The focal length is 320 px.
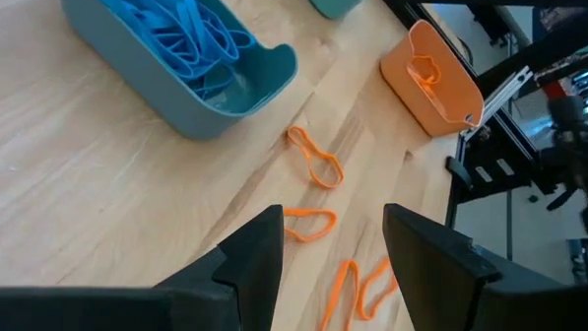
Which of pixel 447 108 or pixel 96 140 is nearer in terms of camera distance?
pixel 96 140

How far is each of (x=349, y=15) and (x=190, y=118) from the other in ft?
1.086

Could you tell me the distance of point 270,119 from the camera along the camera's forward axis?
11.51 inches

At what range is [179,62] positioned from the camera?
0.224 meters

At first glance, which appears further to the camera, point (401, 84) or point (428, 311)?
point (401, 84)

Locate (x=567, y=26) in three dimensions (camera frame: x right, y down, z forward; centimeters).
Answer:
(40.4, -20.6, 45.6)

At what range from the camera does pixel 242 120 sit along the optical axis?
274 millimetres

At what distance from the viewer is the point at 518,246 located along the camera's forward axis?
2.352 m

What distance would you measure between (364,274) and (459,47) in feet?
1.901

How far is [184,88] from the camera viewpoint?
0.184 metres

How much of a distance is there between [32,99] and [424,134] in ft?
1.395

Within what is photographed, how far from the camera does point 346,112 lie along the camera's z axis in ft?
1.182

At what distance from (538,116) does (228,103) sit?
4.461 metres

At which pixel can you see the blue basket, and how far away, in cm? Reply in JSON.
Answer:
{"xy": [185, 58], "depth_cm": 23.6}

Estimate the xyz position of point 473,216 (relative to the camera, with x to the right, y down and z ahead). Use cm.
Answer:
(121.8, 34.4, 212.3)

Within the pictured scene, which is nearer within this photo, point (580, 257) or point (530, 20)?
point (530, 20)

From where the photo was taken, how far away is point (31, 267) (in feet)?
0.540

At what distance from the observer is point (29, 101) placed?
0.624 ft
